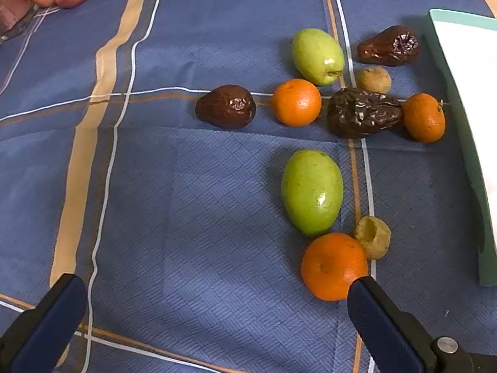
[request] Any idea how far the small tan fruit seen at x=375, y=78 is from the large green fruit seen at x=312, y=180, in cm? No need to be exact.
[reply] Best guess: 10 centimetres.
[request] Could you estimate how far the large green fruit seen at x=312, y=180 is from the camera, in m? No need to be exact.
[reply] Around 0.17 metres.
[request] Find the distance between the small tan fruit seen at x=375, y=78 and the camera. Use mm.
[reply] Close to 199 millimetres.
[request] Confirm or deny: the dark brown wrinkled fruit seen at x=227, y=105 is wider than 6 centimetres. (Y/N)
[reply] N
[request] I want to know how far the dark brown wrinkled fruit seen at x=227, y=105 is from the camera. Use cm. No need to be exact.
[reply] About 21 centimetres from the camera.
